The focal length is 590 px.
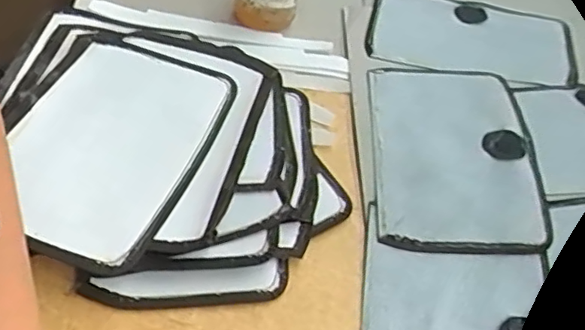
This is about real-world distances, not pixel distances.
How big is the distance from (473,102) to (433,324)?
0.763ft

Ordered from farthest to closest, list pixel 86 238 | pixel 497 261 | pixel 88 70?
pixel 88 70
pixel 497 261
pixel 86 238

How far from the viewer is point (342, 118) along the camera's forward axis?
22.00 inches

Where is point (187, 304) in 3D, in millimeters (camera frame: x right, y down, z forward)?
(-76, 101, 428)

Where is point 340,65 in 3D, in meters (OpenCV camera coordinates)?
(0.049, -0.100, 0.596)

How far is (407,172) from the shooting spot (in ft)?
1.66

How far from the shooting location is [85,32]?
1.833 ft

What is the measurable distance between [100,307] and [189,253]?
2.88 inches

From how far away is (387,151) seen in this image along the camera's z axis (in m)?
0.52

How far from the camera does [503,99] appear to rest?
22.17 inches

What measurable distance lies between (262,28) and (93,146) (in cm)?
23.4

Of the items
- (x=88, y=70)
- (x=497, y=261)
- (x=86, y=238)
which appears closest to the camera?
(x=86, y=238)

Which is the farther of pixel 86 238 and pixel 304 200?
pixel 304 200

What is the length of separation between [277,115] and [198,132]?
0.242 ft

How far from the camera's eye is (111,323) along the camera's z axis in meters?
0.42

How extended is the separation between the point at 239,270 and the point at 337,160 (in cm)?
14.9

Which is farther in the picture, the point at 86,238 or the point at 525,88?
the point at 525,88

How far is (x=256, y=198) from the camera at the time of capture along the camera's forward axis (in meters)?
0.47

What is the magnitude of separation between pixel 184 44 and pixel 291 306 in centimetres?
26.9

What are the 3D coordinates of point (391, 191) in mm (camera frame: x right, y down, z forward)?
(83, 23, 499)

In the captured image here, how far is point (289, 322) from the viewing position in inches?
16.81

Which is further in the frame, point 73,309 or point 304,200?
point 304,200

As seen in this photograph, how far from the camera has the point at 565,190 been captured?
484 mm
